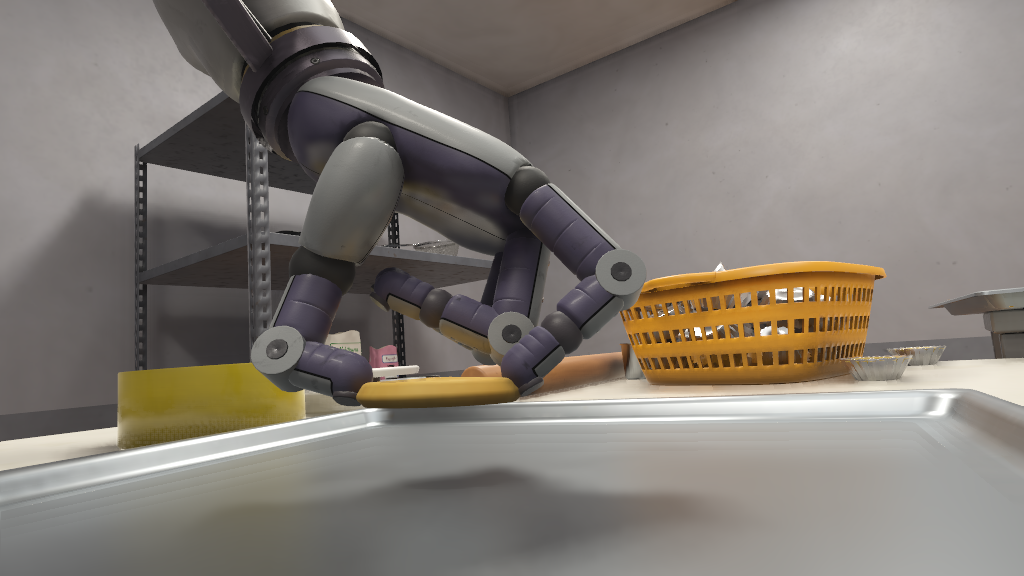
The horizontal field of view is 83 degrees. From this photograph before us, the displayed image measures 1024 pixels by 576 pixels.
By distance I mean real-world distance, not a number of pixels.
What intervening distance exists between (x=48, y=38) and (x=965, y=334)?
12.185 ft

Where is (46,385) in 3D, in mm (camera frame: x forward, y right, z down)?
(1853, -1500, 314)

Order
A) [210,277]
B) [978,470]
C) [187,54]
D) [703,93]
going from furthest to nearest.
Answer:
[703,93], [210,277], [187,54], [978,470]

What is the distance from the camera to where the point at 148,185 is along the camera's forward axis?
216.7 centimetres

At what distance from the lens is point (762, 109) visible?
3.009 meters

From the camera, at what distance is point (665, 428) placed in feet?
0.892

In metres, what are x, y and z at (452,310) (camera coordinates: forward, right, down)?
(0.216, -0.022, 0.008)

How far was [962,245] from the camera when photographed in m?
2.473

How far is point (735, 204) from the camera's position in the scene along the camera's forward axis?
3.073 m

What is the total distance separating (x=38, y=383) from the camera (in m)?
1.838

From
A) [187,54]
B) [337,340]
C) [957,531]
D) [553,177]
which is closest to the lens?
[957,531]

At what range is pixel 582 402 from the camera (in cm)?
32.8

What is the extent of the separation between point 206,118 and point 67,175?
684mm

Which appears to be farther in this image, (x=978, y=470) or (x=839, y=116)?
(x=839, y=116)

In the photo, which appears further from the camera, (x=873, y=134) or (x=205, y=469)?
(x=873, y=134)

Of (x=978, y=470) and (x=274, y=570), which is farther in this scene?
(x=978, y=470)

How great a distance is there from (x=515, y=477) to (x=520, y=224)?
0.095m

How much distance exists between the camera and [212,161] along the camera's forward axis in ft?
6.717

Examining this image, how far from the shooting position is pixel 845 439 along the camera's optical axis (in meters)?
0.212

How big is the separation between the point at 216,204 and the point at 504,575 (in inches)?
101.95

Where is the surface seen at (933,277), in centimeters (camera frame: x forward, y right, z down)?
(253.0, 185.5, -4.6)

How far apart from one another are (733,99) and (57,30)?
9.813 ft

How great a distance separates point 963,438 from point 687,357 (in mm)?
332
